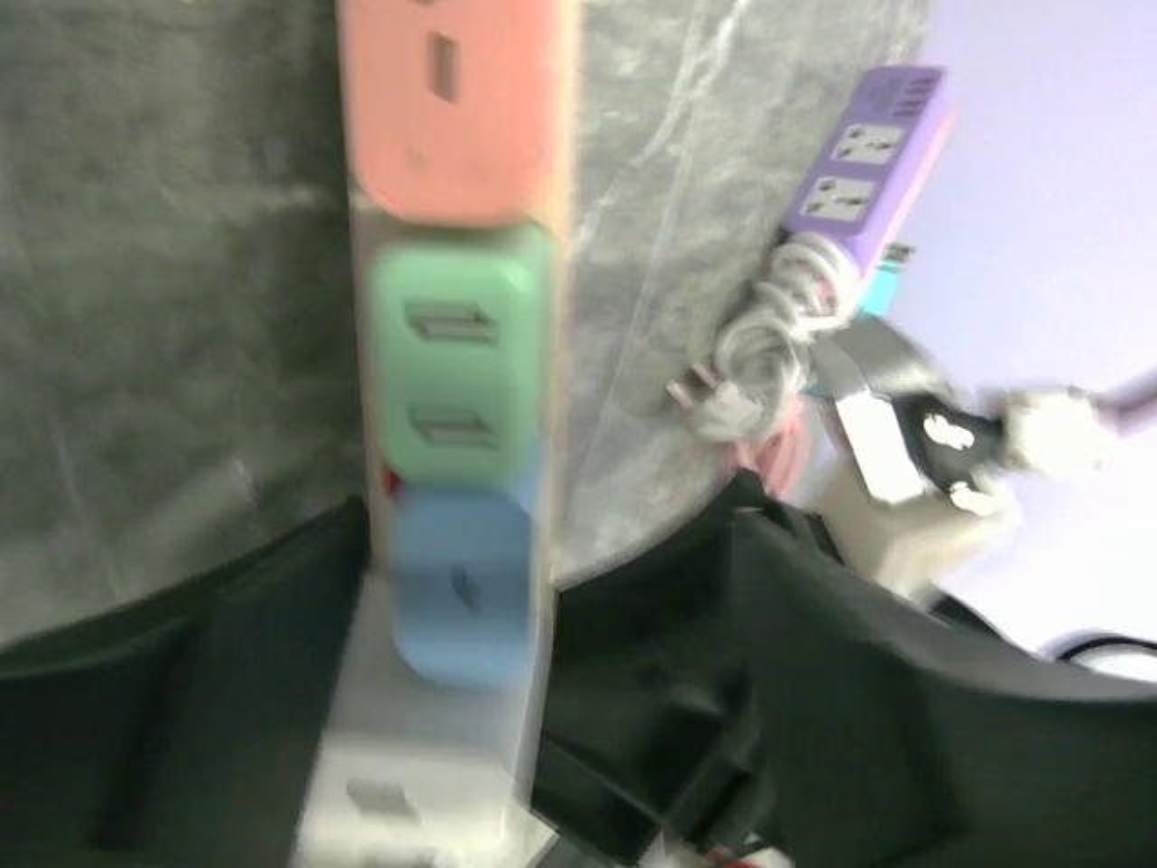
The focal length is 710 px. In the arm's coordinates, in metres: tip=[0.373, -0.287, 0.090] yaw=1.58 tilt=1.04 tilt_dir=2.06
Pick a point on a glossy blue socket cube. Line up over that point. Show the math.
Glossy blue socket cube: pixel (460, 543)
Spot straight below the gripper: (319, 433)
Offset right in the picture ≈ -0.024 m (measured in the arm's xy plane; from this camera angle, the point appears right of the landing spot)
Offset up in the picture ≈ 0.008 m (measured in the arm's xy plane; from this camera angle, the point appears below the landing spot)
Picture right, in the arm's axes = (cos(yaw), sin(yaw)) = (cos(1.58), sin(1.58)) = (-0.009, 1.000)
Picture up, in the arm's axes = (-sin(yaw), cos(yaw)) = (-1.000, -0.009)
Move = offset right × picture right + offset up × picture up = -0.024 × (-0.009, 1.000) + 0.008 × (-1.000, -0.009) = (-0.008, -0.024) m
Goal = tip + move = (0.373, -0.287) + (-0.008, -0.024) = (0.365, -0.311) m
Distance to move = √((-0.008)² + (-0.024)²) = 0.025 m
Lined up to begin with (within 0.02 m)? 0.025 ≥ 0.02, so no
